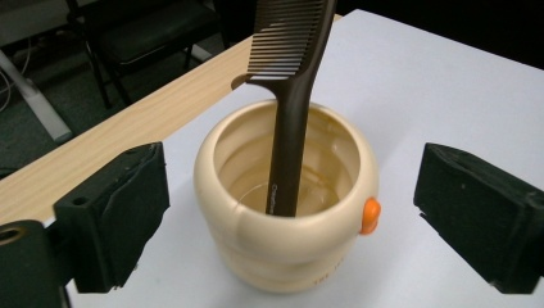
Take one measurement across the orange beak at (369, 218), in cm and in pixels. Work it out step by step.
Actual span ≈ 1.9 cm
Edges: (367, 233), (374, 198)
Span in the image = √((374 − 367)² + (233 − 198)²) = 36 px
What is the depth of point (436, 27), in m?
0.765
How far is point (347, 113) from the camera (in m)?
0.308
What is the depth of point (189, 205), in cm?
23.9
